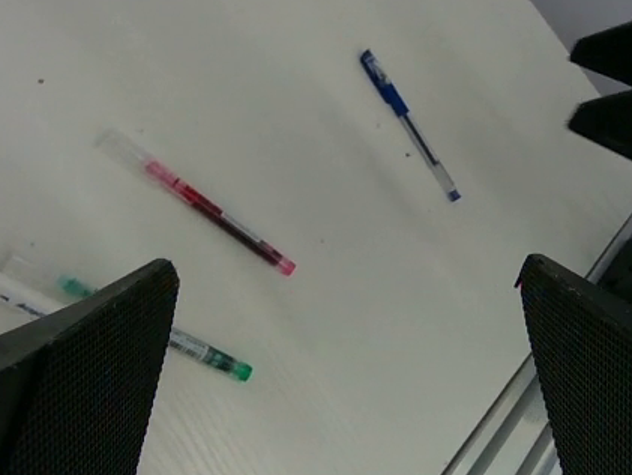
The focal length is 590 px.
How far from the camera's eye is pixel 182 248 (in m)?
0.361

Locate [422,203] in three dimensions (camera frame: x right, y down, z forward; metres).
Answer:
(0.086, -0.027, 0.471)

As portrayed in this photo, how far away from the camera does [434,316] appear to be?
1.432 feet

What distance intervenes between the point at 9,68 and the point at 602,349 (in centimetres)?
35.8

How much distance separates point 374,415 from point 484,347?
0.378 ft

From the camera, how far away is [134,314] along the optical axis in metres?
0.125

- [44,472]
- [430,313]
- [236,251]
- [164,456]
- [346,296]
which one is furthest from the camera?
[430,313]

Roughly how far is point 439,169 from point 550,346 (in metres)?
0.375

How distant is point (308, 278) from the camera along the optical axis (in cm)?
39.5

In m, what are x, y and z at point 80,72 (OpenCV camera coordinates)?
(-0.147, -0.103, 0.369)

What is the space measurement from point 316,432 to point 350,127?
9.01 inches

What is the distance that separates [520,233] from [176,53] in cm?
32.4

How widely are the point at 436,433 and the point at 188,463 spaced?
0.168 m

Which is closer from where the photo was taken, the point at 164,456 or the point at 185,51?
the point at 164,456

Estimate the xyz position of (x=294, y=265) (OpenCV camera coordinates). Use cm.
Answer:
(-1.3, 1.8, 38.8)

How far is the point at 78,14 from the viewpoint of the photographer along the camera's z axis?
0.382m

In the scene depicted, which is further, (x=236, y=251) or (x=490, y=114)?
(x=490, y=114)

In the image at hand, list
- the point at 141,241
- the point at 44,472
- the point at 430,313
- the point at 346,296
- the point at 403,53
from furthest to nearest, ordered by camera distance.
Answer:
the point at 403,53 > the point at 430,313 > the point at 346,296 > the point at 141,241 > the point at 44,472

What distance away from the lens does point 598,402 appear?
10.3 centimetres

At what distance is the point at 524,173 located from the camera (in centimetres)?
55.1

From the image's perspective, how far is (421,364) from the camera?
415 mm

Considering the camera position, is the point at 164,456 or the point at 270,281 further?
the point at 270,281

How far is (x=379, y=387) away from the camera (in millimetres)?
392
